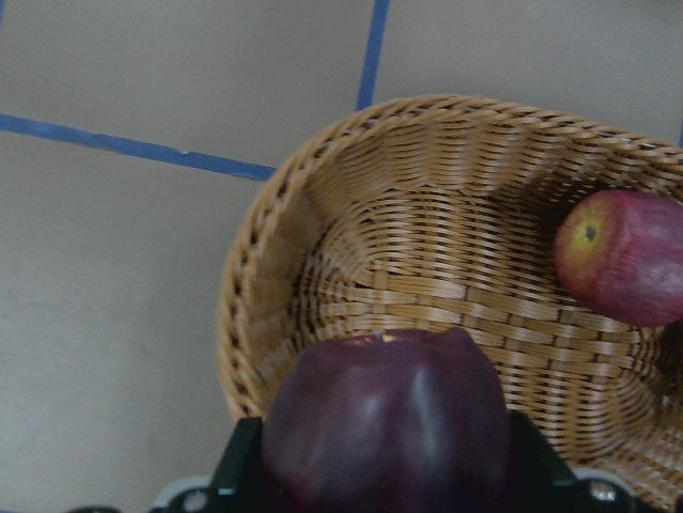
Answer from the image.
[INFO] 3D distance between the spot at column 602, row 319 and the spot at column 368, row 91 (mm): 218
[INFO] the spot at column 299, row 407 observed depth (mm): 141
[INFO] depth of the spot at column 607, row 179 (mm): 304
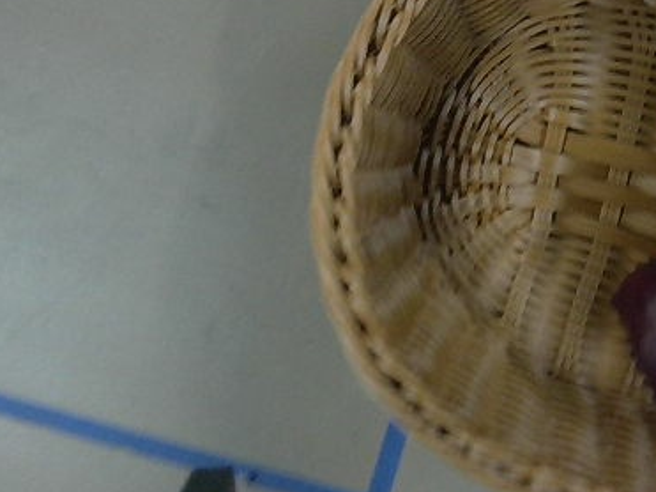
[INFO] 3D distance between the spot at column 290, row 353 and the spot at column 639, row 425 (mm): 154
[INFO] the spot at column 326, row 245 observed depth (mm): 292
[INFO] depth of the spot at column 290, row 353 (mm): 373
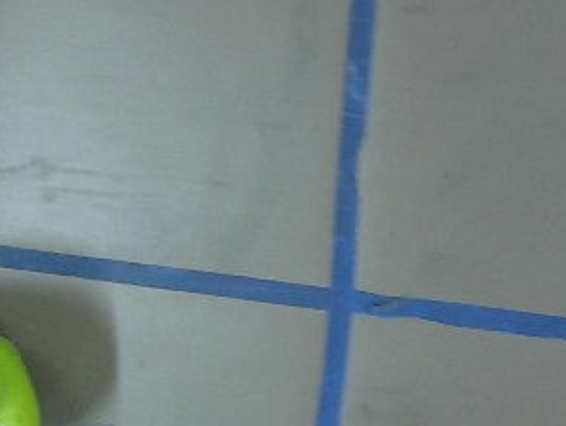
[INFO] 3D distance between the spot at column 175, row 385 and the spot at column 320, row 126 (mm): 130
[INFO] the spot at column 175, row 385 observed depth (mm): 386
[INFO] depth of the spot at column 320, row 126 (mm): 340
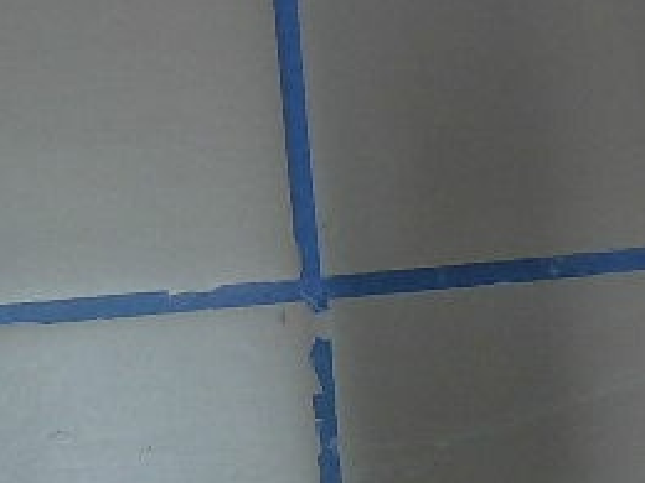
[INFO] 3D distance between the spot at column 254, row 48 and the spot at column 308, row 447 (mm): 175
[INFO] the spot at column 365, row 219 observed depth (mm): 499
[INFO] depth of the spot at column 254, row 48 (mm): 491
